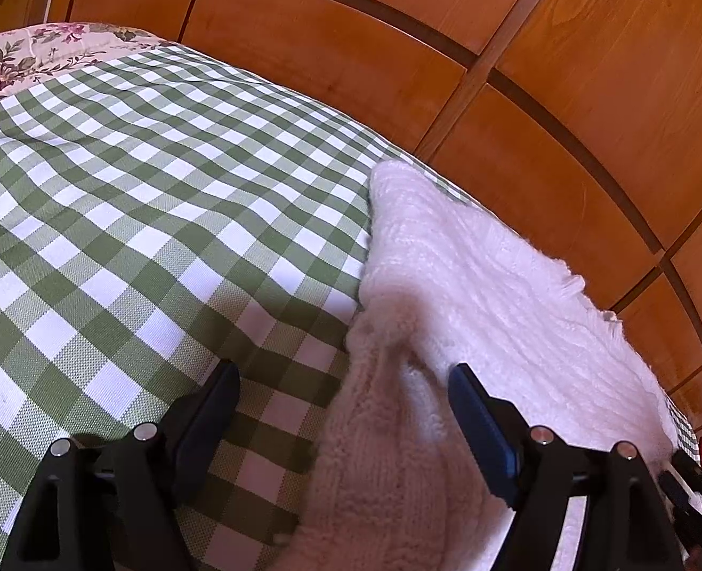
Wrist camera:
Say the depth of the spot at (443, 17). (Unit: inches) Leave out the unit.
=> 10.3
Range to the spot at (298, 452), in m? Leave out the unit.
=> 0.098
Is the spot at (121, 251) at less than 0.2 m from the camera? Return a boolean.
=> True
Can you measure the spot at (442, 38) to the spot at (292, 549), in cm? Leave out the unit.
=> 42.6
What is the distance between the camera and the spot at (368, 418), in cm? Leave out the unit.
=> 10.8
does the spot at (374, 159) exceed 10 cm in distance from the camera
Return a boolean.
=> True
